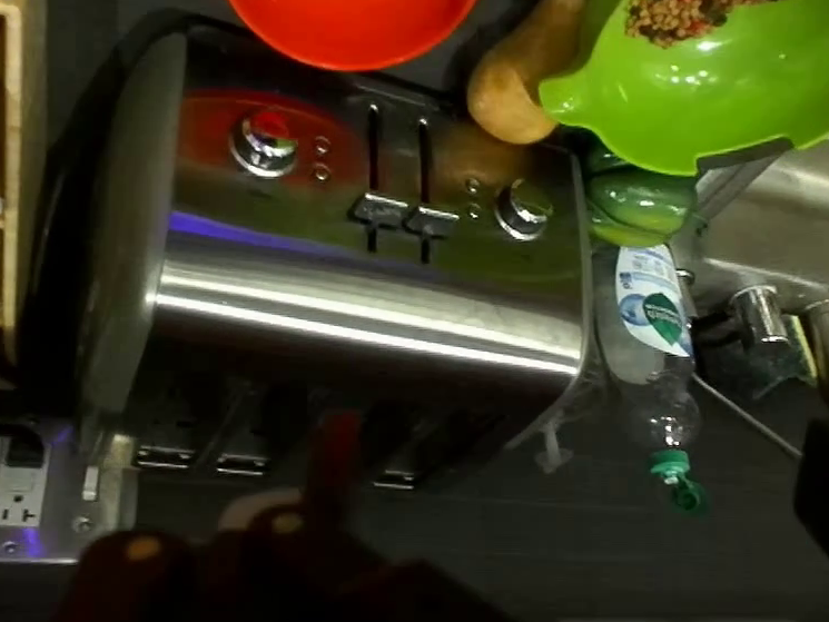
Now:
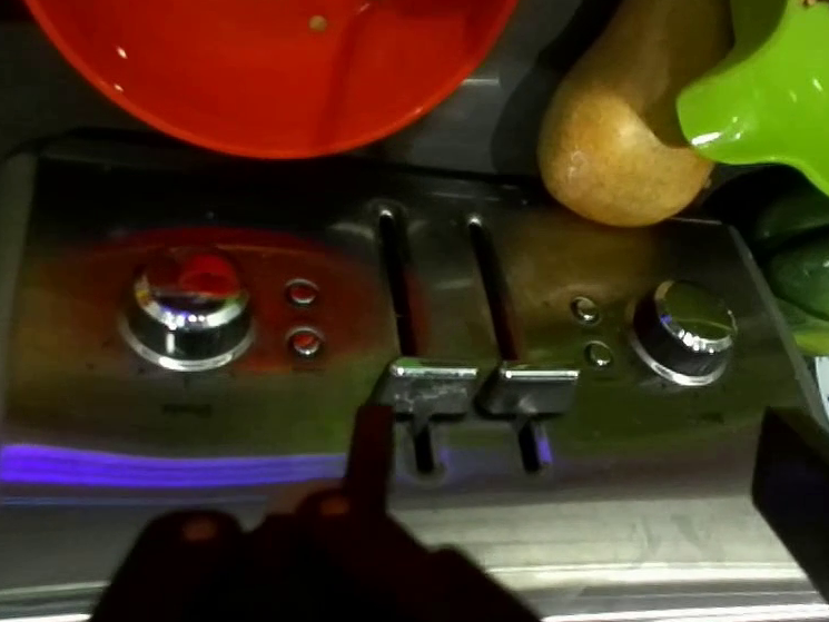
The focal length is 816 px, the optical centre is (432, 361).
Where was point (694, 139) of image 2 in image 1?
[544, 107]
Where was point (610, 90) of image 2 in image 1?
[511, 64]
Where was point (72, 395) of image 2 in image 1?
[205, 176]
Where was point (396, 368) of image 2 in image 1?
[366, 195]
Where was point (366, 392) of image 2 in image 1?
[349, 205]
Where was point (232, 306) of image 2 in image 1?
[289, 146]
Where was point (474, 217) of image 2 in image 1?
[423, 119]
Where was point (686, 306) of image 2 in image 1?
[527, 195]
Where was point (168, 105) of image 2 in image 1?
[270, 27]
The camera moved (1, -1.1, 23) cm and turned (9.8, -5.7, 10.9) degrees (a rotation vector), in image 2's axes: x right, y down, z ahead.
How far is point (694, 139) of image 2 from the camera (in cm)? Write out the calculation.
In image 1: (544, 107)
Lens distortion: small
Without the rotation = (544, 107) rotated by (-9.8, 5.7, -10.9) degrees = (585, 227)
Parallax in x = 585 − 694 = -109 px
Pixels from centre = 585 − 432 = 153 px
Depth = (focal length × move right − pixels from centre × move ahead) ÷ parallax = (816 × 1 − 153 × 23) ÷ (-109) = (816 − 3519) ÷ (-109) = -2703 ÷ (-109) = 24.8 cm
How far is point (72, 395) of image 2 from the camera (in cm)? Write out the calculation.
In image 1: (205, 176)
Lens distortion: small
Without the rotation = (205, 176) rotated by (-9.8, 5.7, -10.9) degrees = (277, 357)
Parallax in x = 277 − 72 = 205 px
Pixels from centre = 277 − 432 = -155 px
Depth = (focal length × move right − pixels from centre × move ahead) ÷ parallax = (816 × 1 − (-155) × 23) ÷ 205 = (816 − (-3565)) ÷ 205 = 4381 ÷ 205 = 21.4 cm
